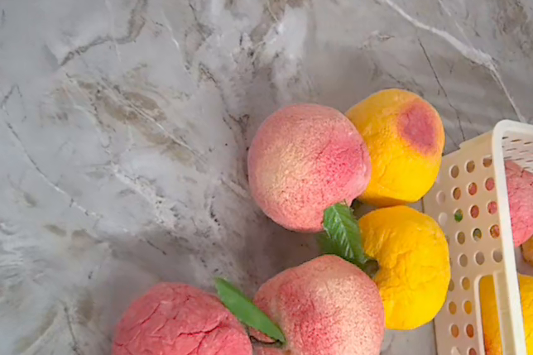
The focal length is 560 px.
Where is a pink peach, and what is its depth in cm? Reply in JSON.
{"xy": [306, 150], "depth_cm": 29.9}
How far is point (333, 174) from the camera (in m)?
0.30
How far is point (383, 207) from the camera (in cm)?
36.8
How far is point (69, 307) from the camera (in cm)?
28.0
